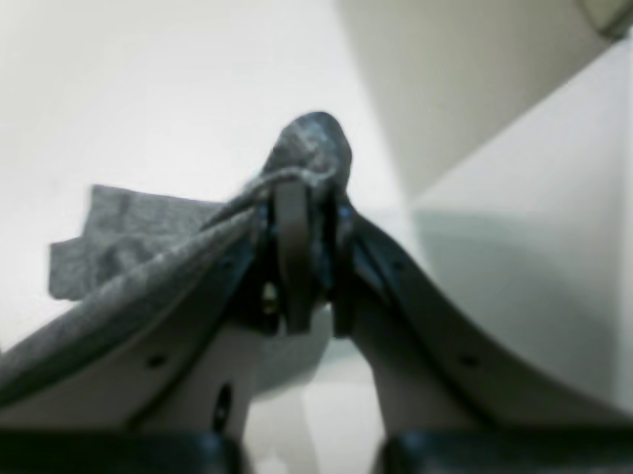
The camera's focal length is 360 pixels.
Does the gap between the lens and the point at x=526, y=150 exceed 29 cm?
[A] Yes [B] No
B
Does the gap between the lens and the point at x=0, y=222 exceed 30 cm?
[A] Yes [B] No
B
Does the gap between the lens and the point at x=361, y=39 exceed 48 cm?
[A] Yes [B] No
B
